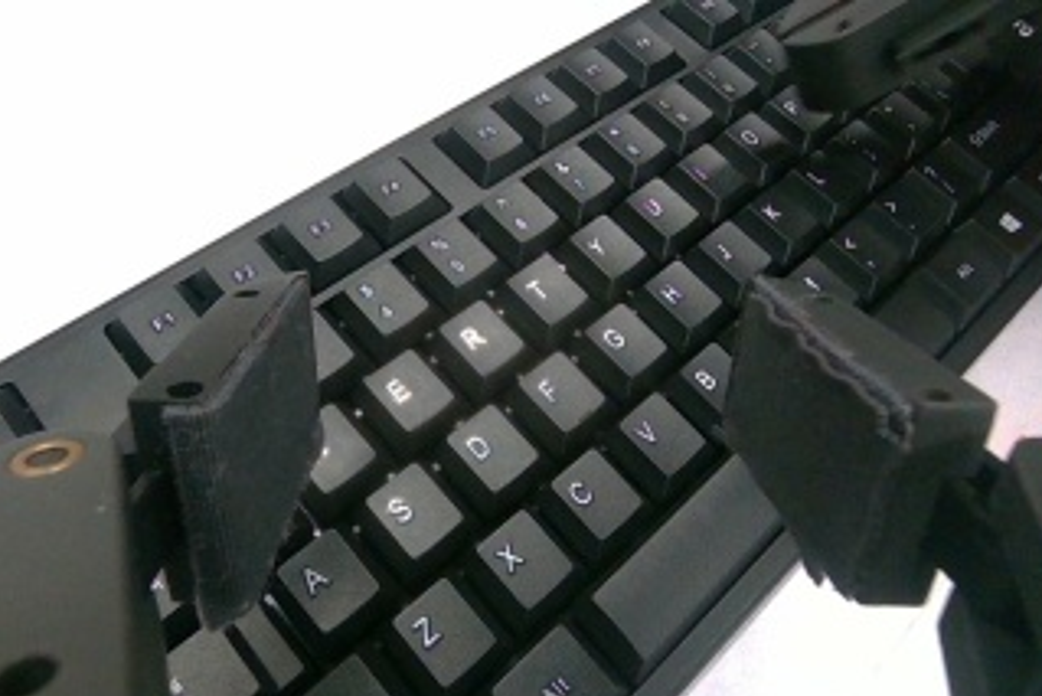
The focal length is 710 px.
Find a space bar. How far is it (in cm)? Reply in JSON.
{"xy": [651, 599], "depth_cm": 12.7}
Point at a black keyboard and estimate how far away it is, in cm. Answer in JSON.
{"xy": [540, 550], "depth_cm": 12.7}
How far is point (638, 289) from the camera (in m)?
0.159
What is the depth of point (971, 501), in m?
0.062
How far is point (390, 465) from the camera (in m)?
0.133
